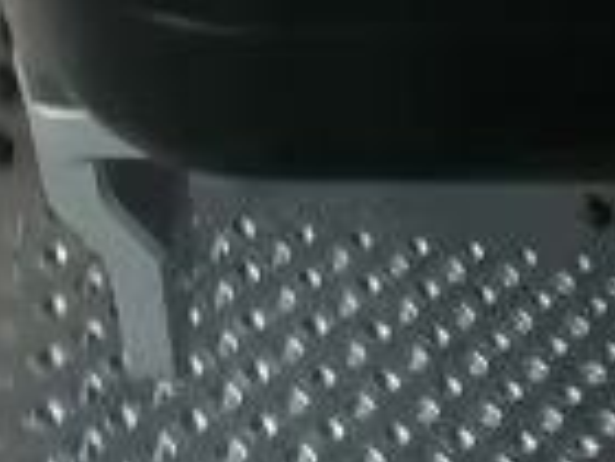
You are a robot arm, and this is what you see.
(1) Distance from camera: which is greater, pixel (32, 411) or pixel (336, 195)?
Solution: pixel (336, 195)
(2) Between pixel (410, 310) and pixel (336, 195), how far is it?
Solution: 0.053 m
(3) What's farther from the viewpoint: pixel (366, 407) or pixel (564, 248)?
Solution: pixel (564, 248)
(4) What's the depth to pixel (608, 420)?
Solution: 0.415 m
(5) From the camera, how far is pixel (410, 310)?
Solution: 0.429 m
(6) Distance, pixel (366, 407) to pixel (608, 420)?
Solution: 0.079 m
